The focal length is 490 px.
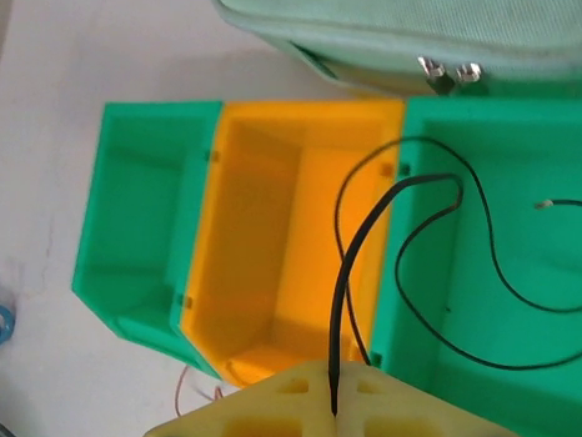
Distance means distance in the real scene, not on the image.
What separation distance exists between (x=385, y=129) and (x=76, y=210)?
0.385 meters

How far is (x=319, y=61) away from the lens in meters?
0.294

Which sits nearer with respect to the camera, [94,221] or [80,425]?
[94,221]

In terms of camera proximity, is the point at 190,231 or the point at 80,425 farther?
the point at 80,425

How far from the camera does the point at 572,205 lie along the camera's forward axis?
0.248 m

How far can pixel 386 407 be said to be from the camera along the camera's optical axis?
72 millimetres

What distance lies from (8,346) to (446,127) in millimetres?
541

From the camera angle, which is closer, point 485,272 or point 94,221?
point 485,272

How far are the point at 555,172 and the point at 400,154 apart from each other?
0.307ft

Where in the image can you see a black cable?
(513, 291)

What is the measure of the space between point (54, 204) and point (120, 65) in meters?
0.165

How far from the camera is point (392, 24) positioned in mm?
228

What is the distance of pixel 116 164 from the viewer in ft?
1.229

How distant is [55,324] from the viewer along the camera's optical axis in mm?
514

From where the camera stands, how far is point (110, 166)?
370 millimetres

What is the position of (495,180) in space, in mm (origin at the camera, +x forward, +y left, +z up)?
(271, -116, 22)

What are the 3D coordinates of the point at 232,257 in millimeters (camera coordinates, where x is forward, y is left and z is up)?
(310, 36, -24)

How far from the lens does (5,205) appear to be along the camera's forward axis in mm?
599
